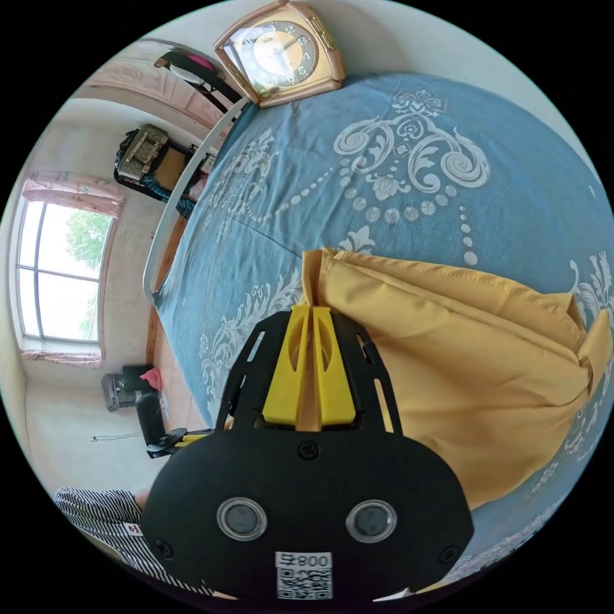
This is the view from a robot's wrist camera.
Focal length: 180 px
1. How much farther than pixel (247,238) is pixel (174,323) from the camera?
A) 73 centimeters
B) 47 centimeters
C) 20 centimeters
D) 30 centimeters
C
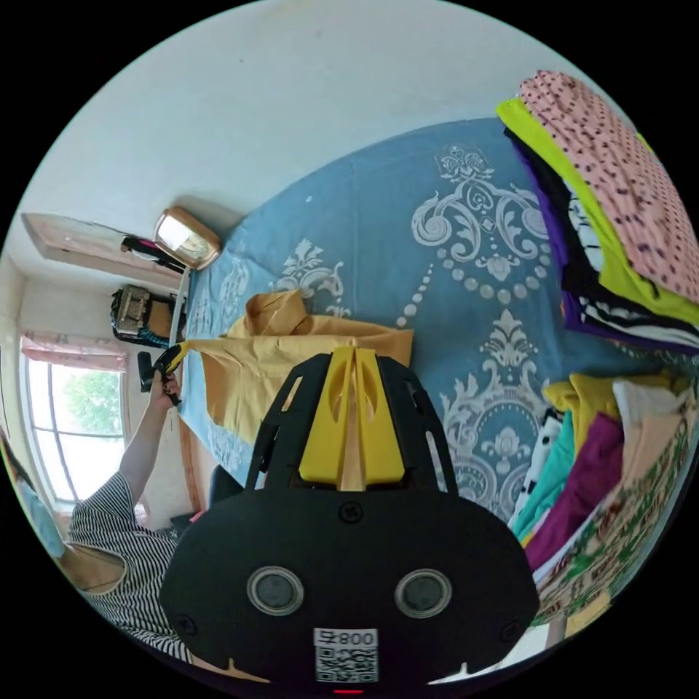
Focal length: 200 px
2. How much farther than pixel (515,239) is pixel (422,177) from the camera?
A) 15 centimeters
B) 10 centimeters
C) 22 centimeters
B
